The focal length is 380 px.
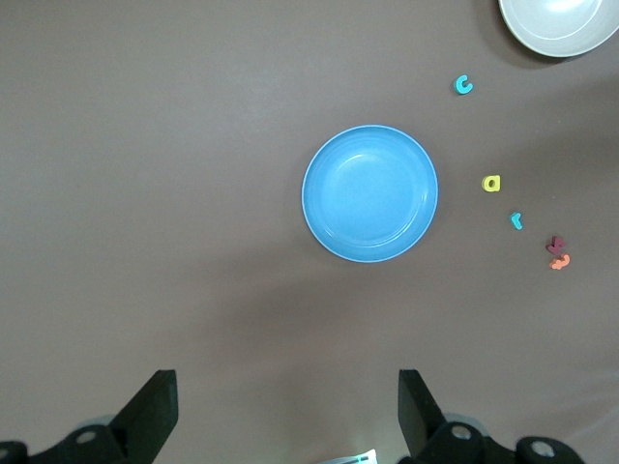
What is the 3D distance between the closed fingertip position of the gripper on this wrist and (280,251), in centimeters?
40.5

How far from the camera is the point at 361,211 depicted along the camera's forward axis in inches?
22.00

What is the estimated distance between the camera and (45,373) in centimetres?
57.8

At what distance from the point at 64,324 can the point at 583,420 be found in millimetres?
893

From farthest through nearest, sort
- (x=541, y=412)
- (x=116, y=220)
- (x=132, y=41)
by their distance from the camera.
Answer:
(x=541, y=412), (x=116, y=220), (x=132, y=41)

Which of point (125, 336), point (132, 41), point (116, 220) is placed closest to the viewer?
point (132, 41)

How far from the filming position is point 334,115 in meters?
0.53

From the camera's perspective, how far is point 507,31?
1.722 ft

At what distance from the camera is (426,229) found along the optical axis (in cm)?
55.0

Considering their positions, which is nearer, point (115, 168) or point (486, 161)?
point (115, 168)

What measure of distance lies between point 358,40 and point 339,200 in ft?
0.73

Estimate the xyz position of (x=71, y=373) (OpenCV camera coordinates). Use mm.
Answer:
(-378, 215, 581)

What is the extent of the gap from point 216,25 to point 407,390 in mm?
520

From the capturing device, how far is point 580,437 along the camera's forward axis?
2.218ft

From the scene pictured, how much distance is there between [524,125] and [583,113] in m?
0.09

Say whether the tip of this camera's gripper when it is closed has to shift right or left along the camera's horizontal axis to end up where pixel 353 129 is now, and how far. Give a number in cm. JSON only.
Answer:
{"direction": "right", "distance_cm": 6.6}

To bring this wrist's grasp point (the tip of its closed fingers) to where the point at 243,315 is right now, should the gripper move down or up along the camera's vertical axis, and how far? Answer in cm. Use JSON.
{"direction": "down", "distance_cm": 6.1}

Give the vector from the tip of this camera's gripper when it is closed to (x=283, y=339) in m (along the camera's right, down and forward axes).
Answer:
(-0.035, 0.102, 0.430)

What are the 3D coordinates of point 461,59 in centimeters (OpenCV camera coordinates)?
(21.2, -25.2, 52.9)

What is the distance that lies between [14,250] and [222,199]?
0.31 metres

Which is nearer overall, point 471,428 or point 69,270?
point 471,428

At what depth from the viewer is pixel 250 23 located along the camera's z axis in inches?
19.62

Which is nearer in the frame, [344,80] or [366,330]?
[344,80]

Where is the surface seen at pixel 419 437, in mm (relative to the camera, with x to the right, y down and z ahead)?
(35, 65, 120)

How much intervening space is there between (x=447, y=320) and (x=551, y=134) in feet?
1.07

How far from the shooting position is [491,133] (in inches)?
21.82

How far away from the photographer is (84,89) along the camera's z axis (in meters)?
0.50
